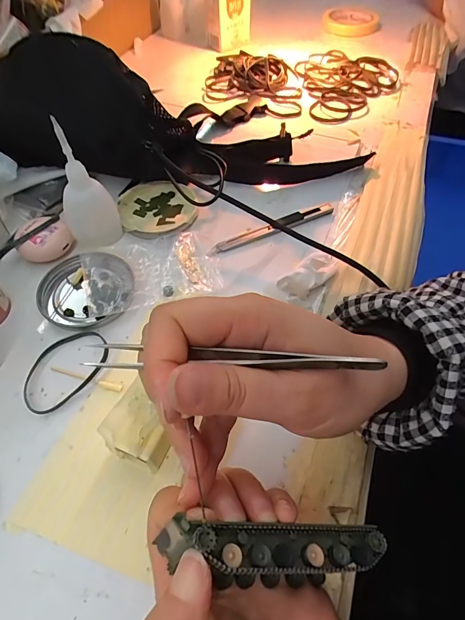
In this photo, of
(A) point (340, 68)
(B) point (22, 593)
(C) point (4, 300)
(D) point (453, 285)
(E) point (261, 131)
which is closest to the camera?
(B) point (22, 593)

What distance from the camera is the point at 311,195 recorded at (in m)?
0.41

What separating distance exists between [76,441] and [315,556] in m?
0.17

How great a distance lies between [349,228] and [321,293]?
85 millimetres

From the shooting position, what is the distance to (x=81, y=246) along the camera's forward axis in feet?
1.12

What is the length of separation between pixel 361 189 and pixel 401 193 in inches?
1.62

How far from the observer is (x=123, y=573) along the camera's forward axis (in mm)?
207

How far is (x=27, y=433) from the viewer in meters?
0.25

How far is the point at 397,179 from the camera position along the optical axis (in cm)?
40.2

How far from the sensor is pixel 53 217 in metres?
0.34

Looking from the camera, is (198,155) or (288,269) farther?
(198,155)

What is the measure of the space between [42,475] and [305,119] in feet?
1.63

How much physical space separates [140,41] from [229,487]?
28.17 inches

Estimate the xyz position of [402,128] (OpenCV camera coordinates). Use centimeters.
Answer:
(22.2, -23.7, 47.8)

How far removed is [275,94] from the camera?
20.36 inches

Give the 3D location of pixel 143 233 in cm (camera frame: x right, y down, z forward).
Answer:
(-8.7, -7.4, 35.6)

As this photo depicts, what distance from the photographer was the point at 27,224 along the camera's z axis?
1.114 feet

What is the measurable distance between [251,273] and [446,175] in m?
0.49

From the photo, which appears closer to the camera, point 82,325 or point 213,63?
point 82,325

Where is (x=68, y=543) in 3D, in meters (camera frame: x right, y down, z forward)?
(-0.096, 0.137, 0.215)

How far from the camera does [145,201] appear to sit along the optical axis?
389 mm

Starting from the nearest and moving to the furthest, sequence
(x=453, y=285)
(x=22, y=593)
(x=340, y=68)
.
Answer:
1. (x=22, y=593)
2. (x=453, y=285)
3. (x=340, y=68)

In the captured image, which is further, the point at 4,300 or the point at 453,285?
the point at 4,300
